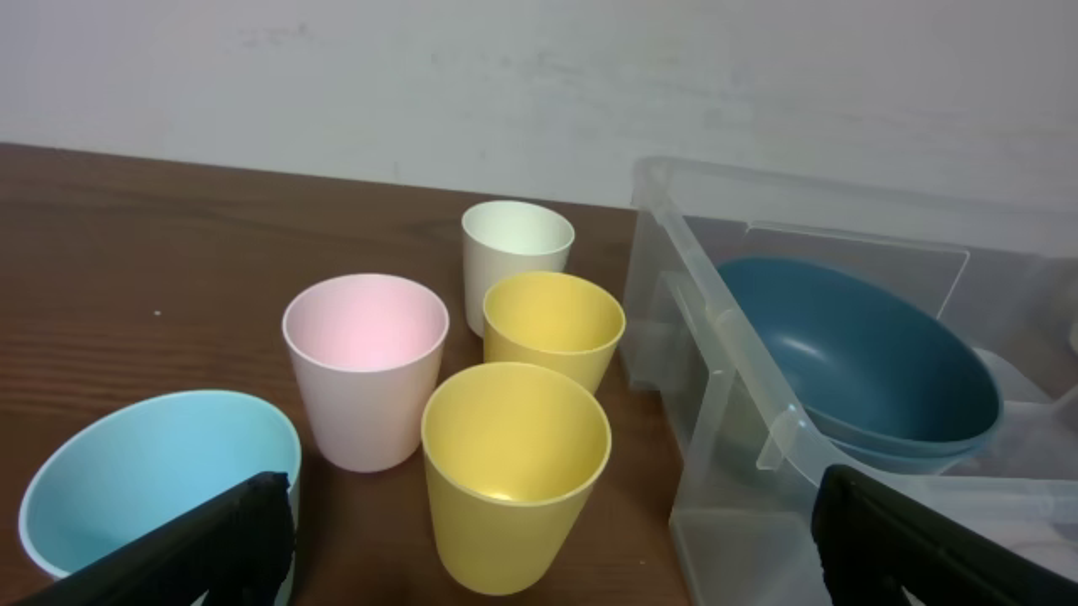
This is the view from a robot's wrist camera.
Question: The length of the pink cup at pixel (364, 327) is what, in centimetres?
Answer: Approx. 10.0 cm.

Question: Exceeds 3 cm in width: the pink cup at pixel (364, 327)?
Answer: Yes.

Question: Is it the container at pixel (974, 258) or the blue cup at pixel (181, 445) that's closer to the camera?
Answer: The blue cup.

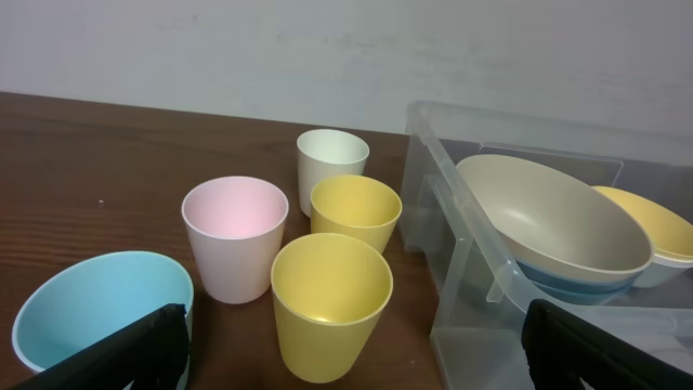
Question: Is it the white cup at pixel (332, 151) or the pink cup at pixel (234, 209) that's closer to the camera?
Answer: The pink cup.

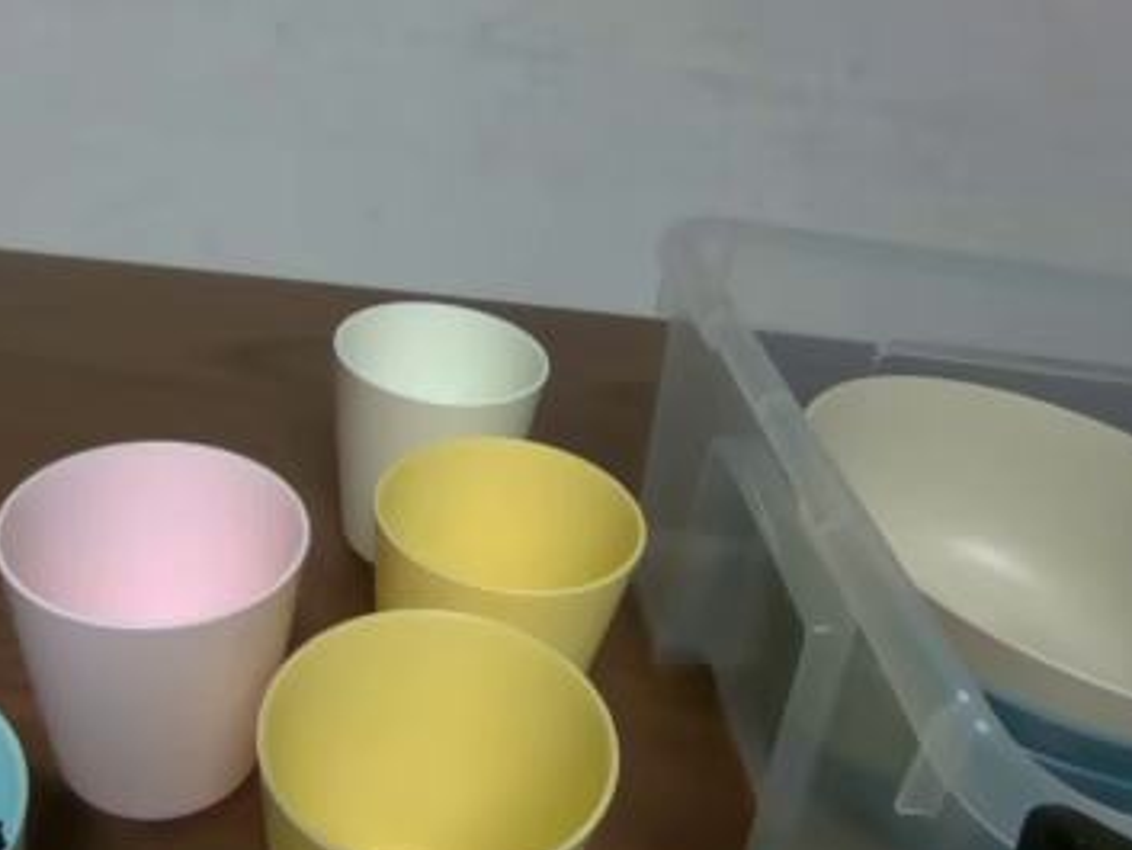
Question: Is it the white cup at pixel (440, 367) or the pink cup at pixel (149, 540) that's closer to the camera?
Answer: The pink cup.

